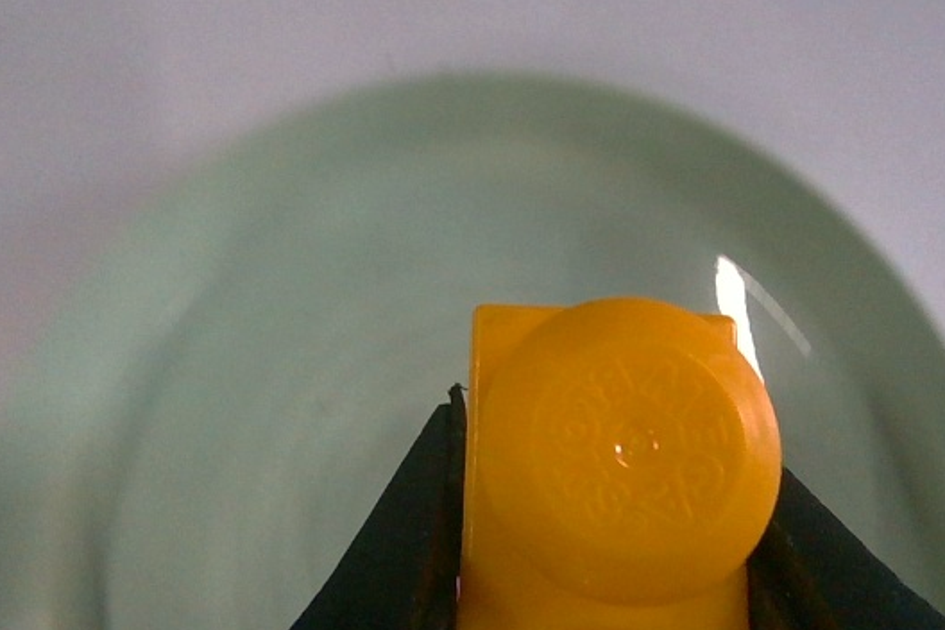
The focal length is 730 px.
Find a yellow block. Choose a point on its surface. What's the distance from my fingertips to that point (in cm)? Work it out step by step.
Where the fingertips would meet: pixel (572, 431), depth ≈ 10.0 cm
Yellow block: pixel (623, 441), depth ≈ 6.7 cm
Forward = object depth - fingertip depth = 6.7 - 10.0 = -3.3 cm
Right of the fingertips ≈ 0.2 cm
Down from the fingertips ≈ -0.7 cm
Distance = sqrt(forward^2 + right^2 + down^2) = sqrt((-3.3)^2 + 0.2^2 + (-0.7)^2) = 3.4 cm
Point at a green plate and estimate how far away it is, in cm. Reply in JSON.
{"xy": [229, 389], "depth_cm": 14.2}
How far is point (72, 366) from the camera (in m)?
0.133
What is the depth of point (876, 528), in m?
0.140
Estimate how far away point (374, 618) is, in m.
0.062
